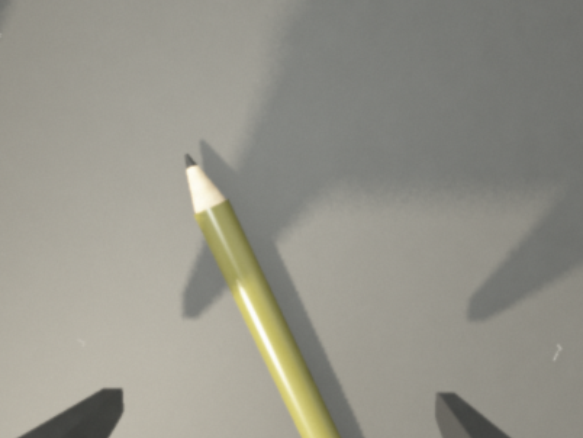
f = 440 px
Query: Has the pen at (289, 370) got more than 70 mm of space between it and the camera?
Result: yes
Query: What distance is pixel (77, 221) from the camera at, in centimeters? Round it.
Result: Somewhere near 11 cm.
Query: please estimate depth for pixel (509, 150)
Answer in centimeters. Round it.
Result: Estimated at 10 cm.
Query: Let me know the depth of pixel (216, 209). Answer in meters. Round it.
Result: Approximately 0.10 m.
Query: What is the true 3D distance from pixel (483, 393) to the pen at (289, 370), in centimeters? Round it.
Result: Approximately 5 cm.
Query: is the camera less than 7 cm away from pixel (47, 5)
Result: no
